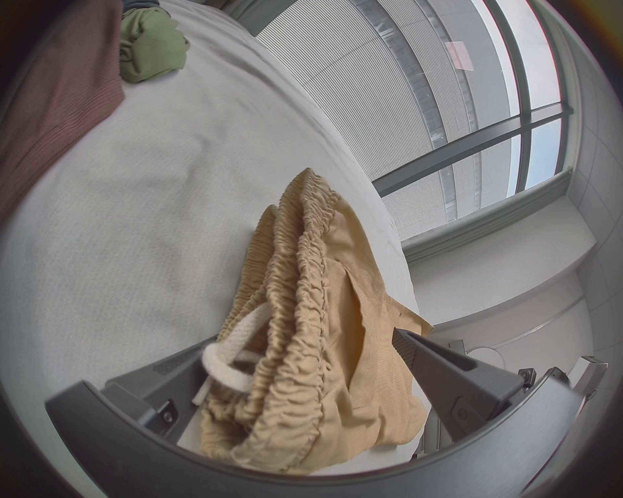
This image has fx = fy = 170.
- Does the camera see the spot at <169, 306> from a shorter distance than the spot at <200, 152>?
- Yes
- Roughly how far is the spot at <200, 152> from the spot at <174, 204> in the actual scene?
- The segment joining the spot at <200, 152> and the spot at <174, 204> has a length of 6 centimetres.
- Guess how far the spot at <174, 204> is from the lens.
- The camera sees the spot at <174, 204> at a depth of 8 centimetres.
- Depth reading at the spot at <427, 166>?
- The range from the camera to the spot at <427, 166> is 104 centimetres.
